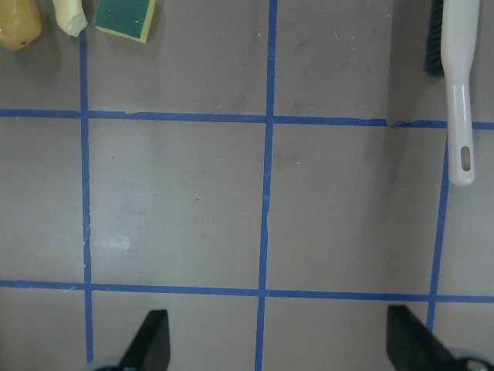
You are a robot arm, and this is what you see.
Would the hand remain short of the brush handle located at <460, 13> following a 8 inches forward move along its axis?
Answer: yes
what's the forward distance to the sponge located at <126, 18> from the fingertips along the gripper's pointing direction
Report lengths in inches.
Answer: 11.9 inches
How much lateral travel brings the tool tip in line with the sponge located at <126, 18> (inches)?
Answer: left by 6.5 inches
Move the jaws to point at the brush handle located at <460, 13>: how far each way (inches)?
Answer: right by 8.8 inches / up by 8.9 inches
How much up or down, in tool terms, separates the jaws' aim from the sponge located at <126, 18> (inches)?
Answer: up by 9.2 inches
